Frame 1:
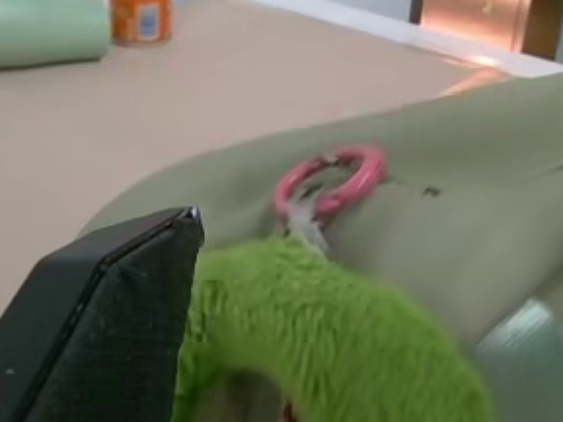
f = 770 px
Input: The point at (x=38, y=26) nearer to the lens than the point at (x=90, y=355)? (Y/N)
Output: N
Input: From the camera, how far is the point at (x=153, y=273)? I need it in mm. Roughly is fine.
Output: 89
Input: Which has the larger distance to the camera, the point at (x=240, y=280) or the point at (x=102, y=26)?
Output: point at (x=102, y=26)
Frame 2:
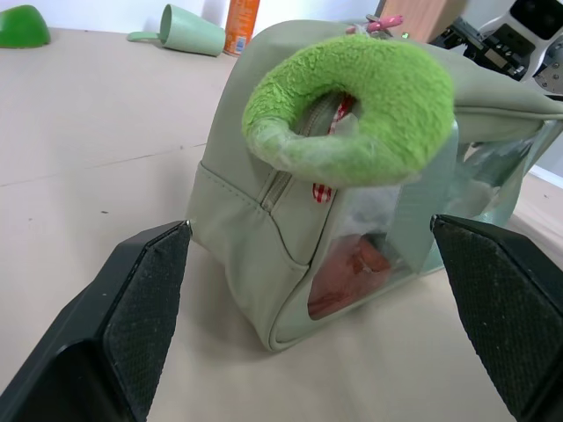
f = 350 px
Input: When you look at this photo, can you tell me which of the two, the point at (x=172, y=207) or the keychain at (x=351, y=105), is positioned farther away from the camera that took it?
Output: point at (x=172, y=207)
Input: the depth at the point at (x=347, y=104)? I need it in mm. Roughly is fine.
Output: 117
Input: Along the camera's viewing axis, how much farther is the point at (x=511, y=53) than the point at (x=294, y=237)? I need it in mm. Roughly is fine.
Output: 162
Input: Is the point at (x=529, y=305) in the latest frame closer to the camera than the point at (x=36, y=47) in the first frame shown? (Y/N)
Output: Y
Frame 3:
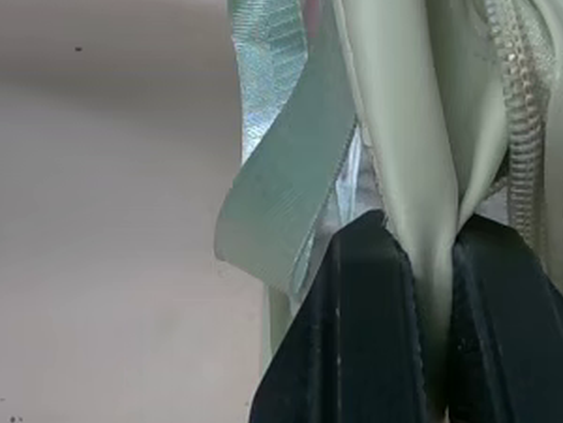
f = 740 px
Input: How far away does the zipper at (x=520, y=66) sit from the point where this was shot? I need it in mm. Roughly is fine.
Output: 86
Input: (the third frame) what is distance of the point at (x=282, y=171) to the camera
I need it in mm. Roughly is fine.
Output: 134
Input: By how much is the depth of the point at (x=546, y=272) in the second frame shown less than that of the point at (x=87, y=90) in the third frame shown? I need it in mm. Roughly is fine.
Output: 227
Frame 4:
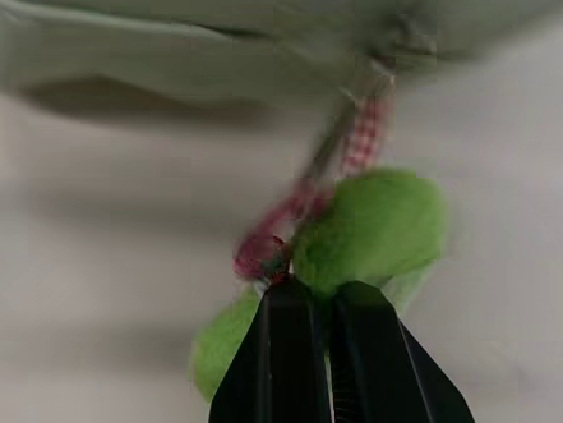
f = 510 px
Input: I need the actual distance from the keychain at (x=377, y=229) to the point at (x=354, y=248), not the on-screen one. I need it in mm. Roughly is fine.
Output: 6
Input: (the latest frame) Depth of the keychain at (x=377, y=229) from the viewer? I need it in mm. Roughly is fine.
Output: 95
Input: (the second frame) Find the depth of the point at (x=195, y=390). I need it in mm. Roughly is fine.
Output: 165
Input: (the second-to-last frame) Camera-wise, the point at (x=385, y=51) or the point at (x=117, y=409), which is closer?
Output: point at (x=385, y=51)
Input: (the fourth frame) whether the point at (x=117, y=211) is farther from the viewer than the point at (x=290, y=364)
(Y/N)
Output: Y
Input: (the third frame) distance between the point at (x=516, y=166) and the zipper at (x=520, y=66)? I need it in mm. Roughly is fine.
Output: 12
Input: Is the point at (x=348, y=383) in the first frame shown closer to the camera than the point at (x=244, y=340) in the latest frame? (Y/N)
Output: N
